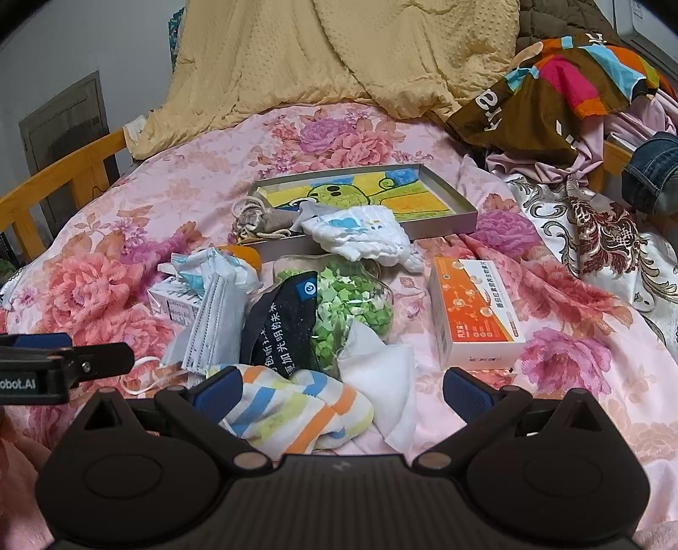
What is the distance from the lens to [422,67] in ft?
2.42

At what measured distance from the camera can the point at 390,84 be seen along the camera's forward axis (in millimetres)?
661

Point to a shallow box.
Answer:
(441,220)

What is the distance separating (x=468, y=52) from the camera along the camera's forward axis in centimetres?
61.9

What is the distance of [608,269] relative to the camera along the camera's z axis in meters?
0.28

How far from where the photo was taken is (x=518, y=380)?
256 millimetres

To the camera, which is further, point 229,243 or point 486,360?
point 229,243

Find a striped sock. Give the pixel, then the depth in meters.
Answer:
(292, 406), 0.192 meters

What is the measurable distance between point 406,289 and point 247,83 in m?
0.80

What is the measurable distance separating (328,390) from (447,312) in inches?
5.67

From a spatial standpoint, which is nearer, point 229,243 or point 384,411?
point 384,411

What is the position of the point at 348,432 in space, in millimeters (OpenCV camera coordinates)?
(4, 96, 204)

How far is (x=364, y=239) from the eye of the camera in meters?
0.34

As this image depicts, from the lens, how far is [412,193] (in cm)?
57.0

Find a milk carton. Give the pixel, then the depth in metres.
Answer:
(174,304), 0.319 metres

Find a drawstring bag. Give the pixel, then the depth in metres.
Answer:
(262, 220), 0.409 metres

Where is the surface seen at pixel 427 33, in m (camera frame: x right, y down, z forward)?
(0.268, -0.829, 0.716)

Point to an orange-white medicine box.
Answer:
[475, 313]

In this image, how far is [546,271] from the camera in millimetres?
324

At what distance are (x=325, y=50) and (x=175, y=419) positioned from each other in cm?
102.9

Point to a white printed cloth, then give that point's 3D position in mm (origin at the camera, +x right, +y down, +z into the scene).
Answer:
(365, 237), at (24, -62, 341)

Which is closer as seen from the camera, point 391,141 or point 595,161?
point 595,161

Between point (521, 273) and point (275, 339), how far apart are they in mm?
287
